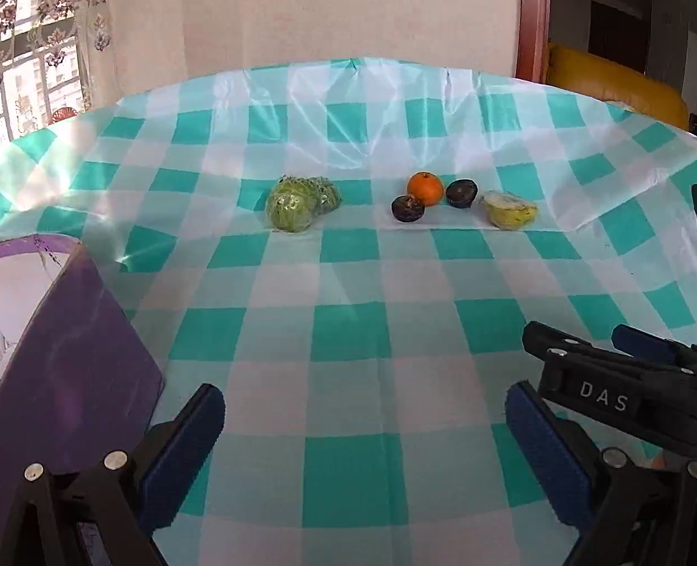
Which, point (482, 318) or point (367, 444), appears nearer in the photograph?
point (367, 444)

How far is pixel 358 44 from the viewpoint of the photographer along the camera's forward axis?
2.433 ft

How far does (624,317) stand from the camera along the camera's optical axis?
24.6 cm

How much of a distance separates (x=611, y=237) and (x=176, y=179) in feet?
1.74

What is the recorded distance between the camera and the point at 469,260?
0.32 meters

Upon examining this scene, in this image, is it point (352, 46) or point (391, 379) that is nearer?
point (391, 379)

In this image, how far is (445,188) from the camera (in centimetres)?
42.0

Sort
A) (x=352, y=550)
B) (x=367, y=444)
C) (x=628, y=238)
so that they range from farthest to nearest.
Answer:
(x=628, y=238), (x=367, y=444), (x=352, y=550)

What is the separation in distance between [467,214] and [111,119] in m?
0.53

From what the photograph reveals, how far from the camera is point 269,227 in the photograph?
375mm

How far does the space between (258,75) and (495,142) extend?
13.52 inches

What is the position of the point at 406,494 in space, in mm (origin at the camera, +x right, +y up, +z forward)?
(30, -114, 159)

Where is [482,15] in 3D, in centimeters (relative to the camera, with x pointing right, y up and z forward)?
(29.9, 62.7, 57.5)

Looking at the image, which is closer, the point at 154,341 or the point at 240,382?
the point at 240,382

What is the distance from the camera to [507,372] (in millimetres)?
216

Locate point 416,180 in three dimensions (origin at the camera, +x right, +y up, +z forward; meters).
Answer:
(0.079, 0.122, 0.387)

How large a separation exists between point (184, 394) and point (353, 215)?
263mm

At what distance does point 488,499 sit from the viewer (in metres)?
0.15

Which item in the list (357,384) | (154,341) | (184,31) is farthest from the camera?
(184,31)

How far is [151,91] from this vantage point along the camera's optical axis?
40.8 cm

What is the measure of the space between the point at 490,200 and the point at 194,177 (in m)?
0.36

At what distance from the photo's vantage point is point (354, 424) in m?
0.20

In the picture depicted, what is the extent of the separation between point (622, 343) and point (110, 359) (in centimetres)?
32.2
